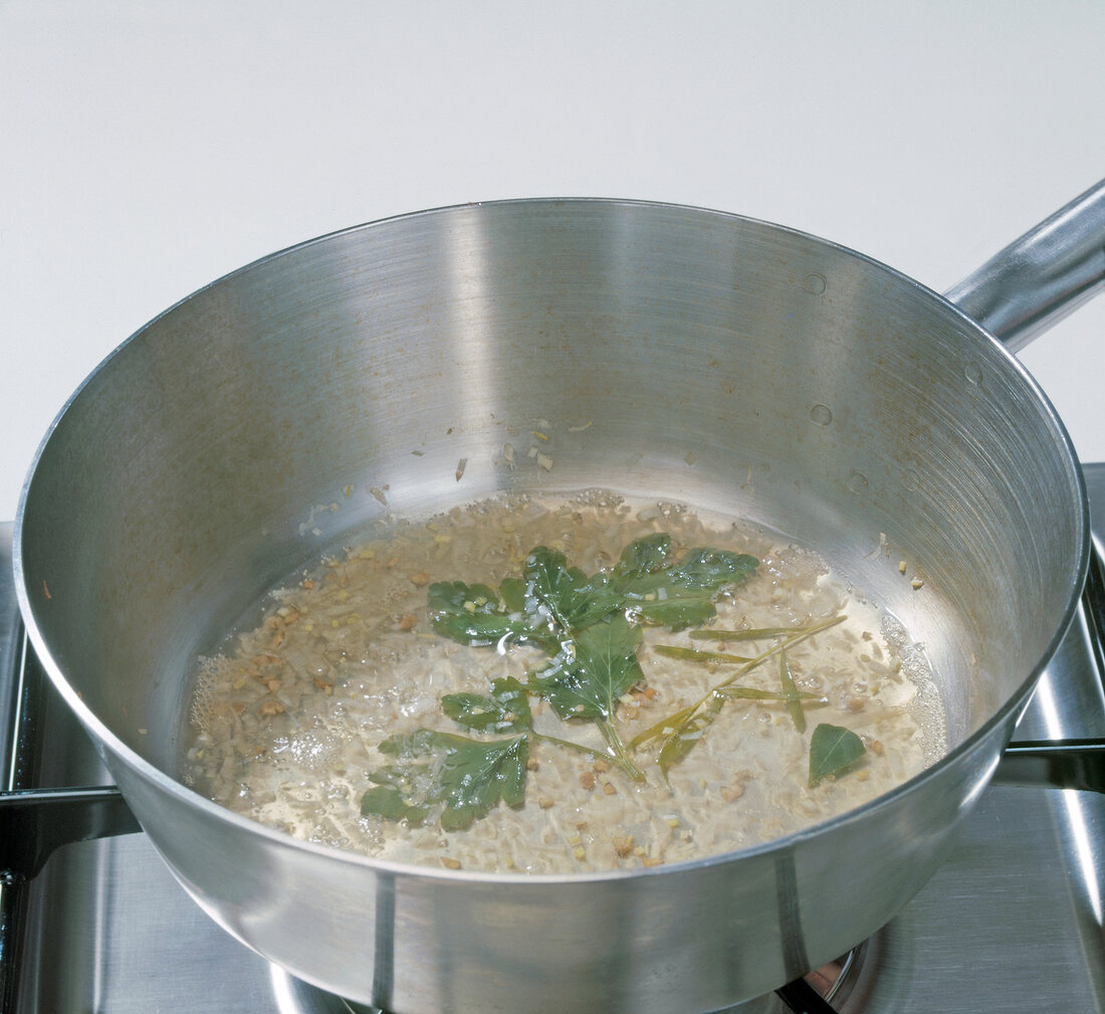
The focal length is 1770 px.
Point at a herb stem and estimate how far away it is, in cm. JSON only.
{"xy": [729, 680], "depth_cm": 34.3}
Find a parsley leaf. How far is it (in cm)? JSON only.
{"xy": [446, 778], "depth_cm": 32.4}
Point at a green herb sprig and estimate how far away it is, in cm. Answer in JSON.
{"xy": [566, 679], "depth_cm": 34.2}
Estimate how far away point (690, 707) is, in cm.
33.6
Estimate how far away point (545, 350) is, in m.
0.381
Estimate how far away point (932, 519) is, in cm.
35.4
